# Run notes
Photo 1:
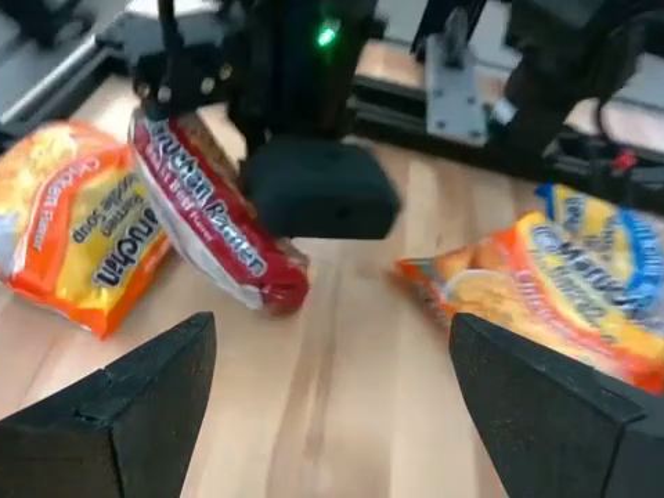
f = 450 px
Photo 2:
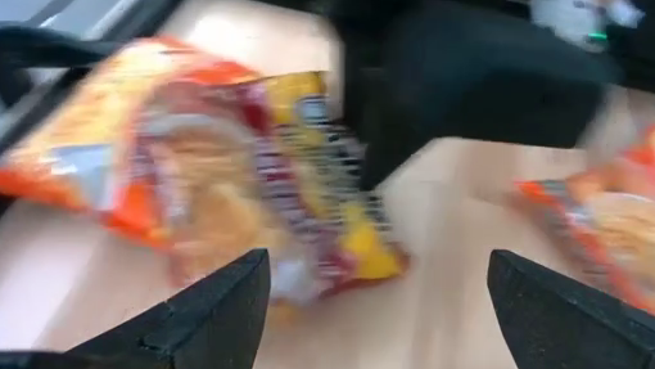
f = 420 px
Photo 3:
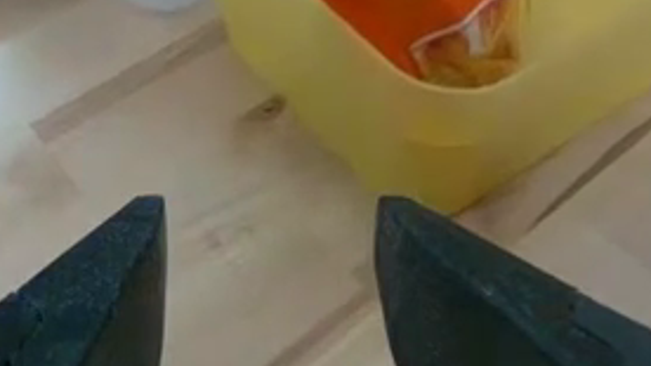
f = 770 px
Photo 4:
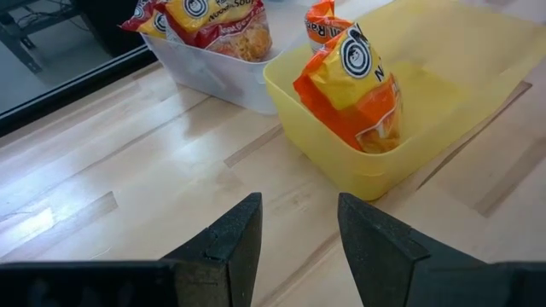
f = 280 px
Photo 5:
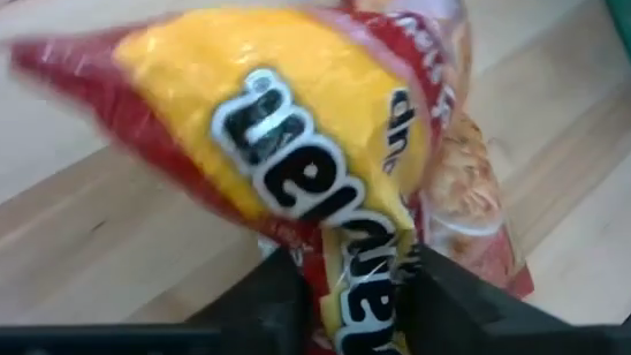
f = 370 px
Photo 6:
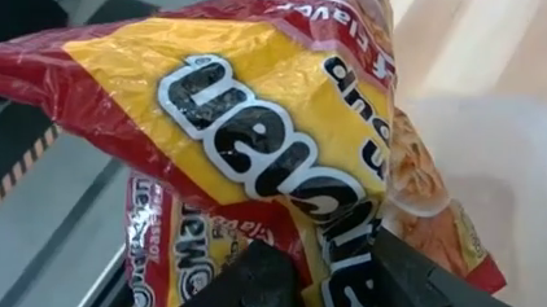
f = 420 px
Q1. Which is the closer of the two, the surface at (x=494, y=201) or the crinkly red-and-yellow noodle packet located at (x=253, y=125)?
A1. The crinkly red-and-yellow noodle packet located at (x=253, y=125).

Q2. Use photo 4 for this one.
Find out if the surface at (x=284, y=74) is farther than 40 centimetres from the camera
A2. No.

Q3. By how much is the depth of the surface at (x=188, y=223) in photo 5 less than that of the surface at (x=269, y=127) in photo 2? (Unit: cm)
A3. 9.3 centimetres.

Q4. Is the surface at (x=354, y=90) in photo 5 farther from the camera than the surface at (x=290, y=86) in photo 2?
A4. No.

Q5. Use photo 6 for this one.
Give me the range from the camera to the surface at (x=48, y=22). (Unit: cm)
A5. 216.9 centimetres.

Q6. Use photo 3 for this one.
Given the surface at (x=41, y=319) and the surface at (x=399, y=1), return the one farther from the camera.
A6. The surface at (x=399, y=1).

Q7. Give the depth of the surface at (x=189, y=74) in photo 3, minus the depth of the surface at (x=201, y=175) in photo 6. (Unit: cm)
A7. 18.9 centimetres.

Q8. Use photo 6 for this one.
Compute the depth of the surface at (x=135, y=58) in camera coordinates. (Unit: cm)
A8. 8.2 centimetres.

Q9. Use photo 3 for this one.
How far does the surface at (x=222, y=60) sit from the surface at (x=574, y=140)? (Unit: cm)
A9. 11.8 centimetres.

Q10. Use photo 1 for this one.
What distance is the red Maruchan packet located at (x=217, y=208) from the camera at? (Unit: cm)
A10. 20.0 centimetres.

